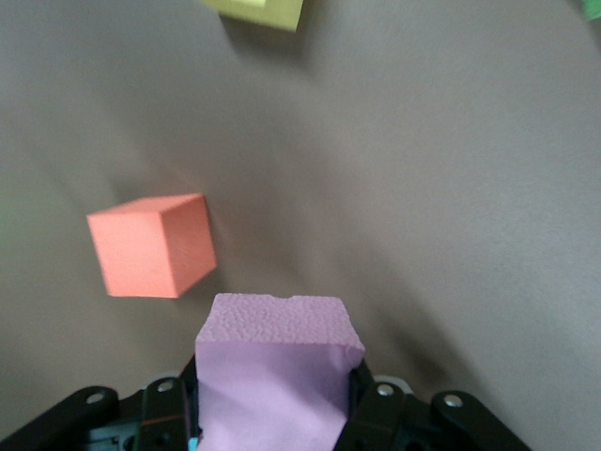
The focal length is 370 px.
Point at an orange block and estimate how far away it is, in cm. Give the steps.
Pixel: (150, 246)
Edge pixels: (99, 260), (211, 238)
Size in the image = √((211 − 99)² + (260 − 238)²) = 114 px
True size ≈ 8.2 cm
Depth = focal length × true size ÷ size in the image = 370 × 8.2 ÷ 114 = 26.6 cm
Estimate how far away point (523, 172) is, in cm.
22.9
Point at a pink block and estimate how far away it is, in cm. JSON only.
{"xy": [272, 376], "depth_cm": 12.3}
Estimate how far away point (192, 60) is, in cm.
26.5
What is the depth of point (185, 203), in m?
0.267
